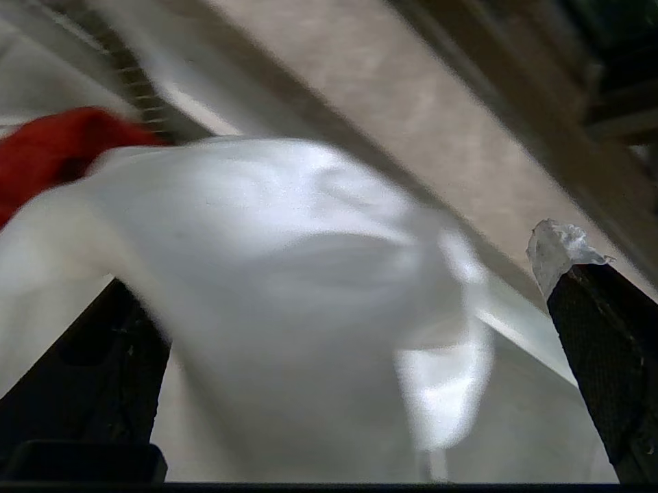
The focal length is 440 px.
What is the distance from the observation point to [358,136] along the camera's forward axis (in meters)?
0.320

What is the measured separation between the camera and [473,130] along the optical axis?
36.1 centimetres

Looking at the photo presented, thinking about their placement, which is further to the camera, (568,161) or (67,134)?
(568,161)

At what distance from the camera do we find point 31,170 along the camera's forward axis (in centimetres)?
16.2

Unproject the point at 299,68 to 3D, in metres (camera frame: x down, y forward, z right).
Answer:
(-0.115, 0.287, -0.019)

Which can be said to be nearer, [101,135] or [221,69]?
[101,135]

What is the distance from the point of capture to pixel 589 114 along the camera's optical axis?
342 millimetres

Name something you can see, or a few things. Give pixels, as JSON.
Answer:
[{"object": "shirt", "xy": [271, 273]}]

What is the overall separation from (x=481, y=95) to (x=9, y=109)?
0.447 m

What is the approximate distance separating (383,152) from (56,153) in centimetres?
21.9

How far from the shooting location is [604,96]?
35.5cm

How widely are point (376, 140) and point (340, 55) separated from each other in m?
0.062

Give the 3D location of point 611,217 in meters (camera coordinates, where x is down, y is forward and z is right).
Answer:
(-0.028, 0.420, 0.269)

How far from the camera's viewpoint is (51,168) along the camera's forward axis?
160 mm

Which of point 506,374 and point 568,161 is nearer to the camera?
point 568,161

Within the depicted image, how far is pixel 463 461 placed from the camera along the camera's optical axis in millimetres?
756

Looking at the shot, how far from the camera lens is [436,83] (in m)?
0.340

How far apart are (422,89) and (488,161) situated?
0.087 m
